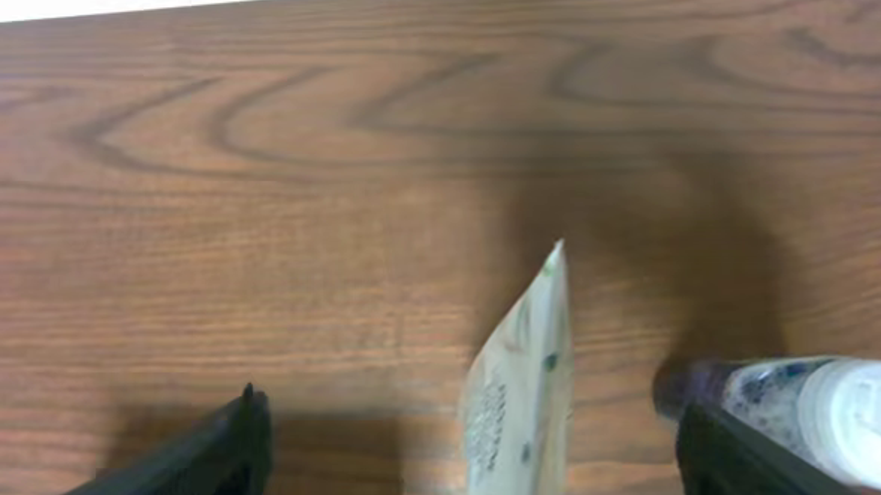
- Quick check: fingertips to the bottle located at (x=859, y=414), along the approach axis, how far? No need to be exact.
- That'd be 5 cm.
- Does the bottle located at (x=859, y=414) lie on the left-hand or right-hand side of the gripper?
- Right!
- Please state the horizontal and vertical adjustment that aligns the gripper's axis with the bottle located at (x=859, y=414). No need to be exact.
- Move the gripper 12 cm to the right and 4 cm down.
